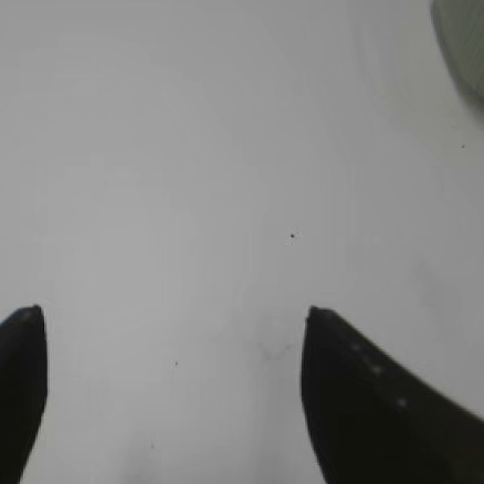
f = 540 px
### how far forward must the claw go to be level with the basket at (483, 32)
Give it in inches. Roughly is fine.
11

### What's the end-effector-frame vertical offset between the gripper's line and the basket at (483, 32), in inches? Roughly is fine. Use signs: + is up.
+2

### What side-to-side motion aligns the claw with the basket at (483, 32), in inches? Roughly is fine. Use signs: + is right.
+8

